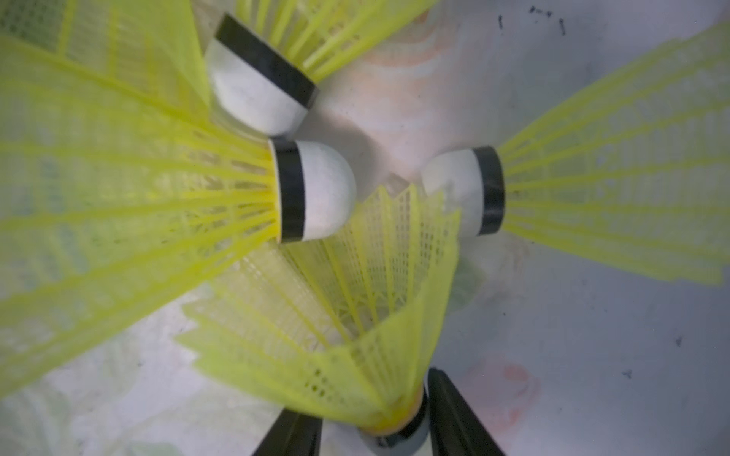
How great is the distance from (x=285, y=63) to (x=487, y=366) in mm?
128

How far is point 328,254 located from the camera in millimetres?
89

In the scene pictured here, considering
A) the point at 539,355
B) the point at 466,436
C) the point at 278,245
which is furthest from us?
the point at 539,355

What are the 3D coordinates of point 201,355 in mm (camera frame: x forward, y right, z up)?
(89, -57, -40)

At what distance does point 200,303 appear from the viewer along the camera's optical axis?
0.09 m

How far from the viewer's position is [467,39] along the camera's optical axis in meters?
0.10

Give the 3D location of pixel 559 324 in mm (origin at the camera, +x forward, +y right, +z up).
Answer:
(114, 86, -38)

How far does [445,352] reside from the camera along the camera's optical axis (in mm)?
106

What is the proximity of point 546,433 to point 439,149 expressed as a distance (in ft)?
0.43

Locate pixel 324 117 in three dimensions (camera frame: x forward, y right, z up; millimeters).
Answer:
(88, -14, 37)

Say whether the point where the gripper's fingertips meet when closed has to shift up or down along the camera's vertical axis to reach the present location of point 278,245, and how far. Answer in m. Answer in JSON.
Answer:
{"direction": "up", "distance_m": 0.047}

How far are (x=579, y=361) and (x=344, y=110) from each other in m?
0.14

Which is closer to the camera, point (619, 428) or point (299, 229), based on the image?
point (299, 229)

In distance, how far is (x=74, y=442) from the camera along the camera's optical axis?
8.7 centimetres

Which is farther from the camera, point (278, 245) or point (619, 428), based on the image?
point (619, 428)

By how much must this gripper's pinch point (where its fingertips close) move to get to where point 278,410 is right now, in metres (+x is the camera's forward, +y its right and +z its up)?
(0.002, -0.034, -0.012)

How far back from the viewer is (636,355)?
0.12m

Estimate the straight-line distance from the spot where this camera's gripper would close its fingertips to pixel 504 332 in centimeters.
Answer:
6.2

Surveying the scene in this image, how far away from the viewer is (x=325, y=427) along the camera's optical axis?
0.10 m

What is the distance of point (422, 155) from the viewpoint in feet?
0.31

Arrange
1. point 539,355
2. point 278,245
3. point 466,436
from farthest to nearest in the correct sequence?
point 539,355 > point 278,245 > point 466,436

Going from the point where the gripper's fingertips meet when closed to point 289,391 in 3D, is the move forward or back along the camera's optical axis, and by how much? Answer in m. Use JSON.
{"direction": "back", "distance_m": 0.020}

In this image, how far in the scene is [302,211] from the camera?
0.233 feet

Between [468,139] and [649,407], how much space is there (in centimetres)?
15.7

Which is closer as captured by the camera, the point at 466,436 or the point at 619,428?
the point at 466,436

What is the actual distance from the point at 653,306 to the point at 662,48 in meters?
0.11

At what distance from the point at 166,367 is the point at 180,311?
20 mm
